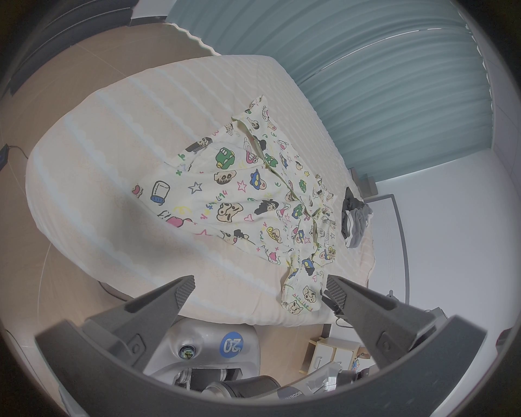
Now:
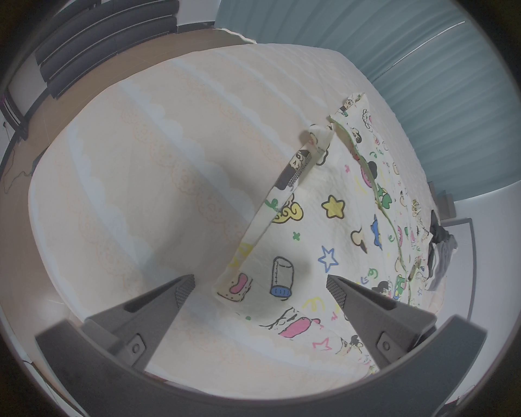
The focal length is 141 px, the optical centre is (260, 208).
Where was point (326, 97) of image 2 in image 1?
[235, 101]
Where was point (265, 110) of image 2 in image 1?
[187, 116]
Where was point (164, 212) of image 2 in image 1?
[137, 166]
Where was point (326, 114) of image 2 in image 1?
[230, 115]
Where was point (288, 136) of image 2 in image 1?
[199, 130]
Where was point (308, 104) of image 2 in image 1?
[217, 109]
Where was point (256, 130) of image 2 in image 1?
[181, 128]
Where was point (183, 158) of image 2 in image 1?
[144, 143]
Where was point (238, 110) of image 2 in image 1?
[171, 117]
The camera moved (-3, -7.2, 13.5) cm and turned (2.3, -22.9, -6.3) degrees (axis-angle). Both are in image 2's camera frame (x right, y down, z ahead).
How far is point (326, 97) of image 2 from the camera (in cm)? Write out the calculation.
In image 1: (235, 101)
Lens distortion: too large to triangulate
Depth ≈ 21.7 cm
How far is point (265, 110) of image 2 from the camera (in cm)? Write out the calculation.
In image 1: (187, 116)
Lens distortion: too large to triangulate
Depth ≈ 14.4 cm
